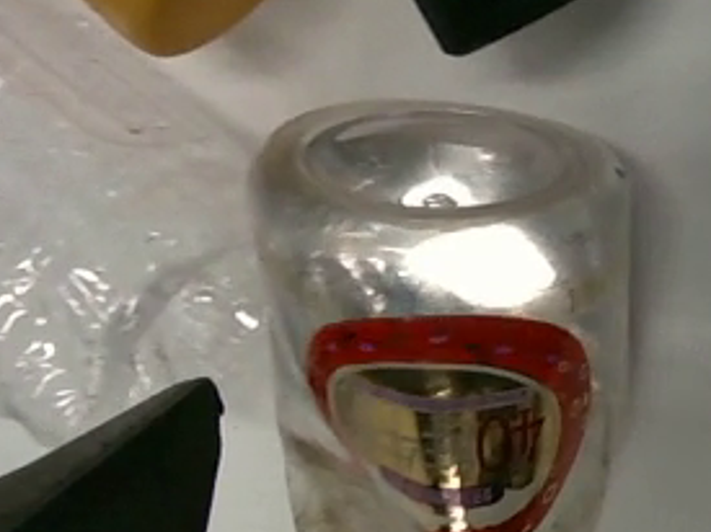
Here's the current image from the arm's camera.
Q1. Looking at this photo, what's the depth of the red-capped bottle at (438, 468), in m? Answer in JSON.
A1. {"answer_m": 0.144}

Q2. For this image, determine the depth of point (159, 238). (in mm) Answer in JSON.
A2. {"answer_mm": 232}

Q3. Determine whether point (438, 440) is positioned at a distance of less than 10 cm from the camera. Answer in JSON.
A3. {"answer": false}

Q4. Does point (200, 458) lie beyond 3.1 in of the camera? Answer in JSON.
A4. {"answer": true}

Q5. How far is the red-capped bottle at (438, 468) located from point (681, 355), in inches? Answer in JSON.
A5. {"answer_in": 2.2}

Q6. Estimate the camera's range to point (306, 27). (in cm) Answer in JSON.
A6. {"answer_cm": 19.3}

